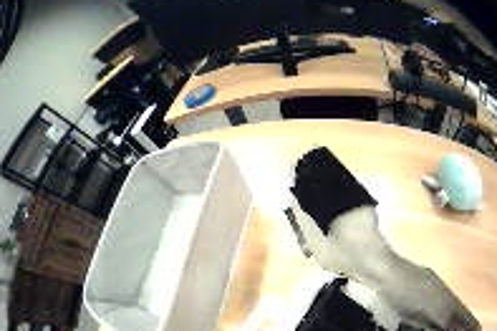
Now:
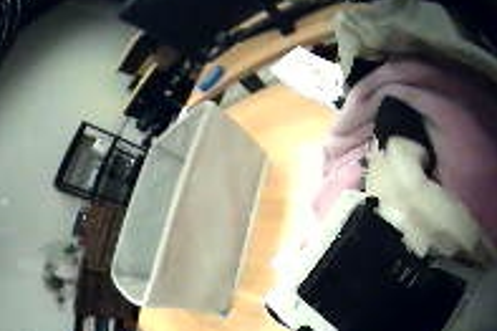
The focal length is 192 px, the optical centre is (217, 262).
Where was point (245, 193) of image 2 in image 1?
[235, 234]
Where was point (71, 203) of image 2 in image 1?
[13, 192]
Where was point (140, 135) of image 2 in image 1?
[96, 127]
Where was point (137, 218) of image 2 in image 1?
[117, 239]
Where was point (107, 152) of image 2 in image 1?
[59, 141]
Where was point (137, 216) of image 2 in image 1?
[118, 236]
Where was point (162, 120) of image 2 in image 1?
[122, 116]
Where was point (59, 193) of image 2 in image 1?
[2, 179]
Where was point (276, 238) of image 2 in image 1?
[259, 278]
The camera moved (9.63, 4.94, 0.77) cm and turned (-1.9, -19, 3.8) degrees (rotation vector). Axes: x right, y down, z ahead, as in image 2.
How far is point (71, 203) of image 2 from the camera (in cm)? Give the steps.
Match in image 1: (13, 192)
Lens distortion: too large to triangulate
Depth ≈ 202.9 cm
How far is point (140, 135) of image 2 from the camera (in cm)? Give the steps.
Match in image 1: (96, 127)
Lens distortion: too large to triangulate
Depth ≈ 253.3 cm
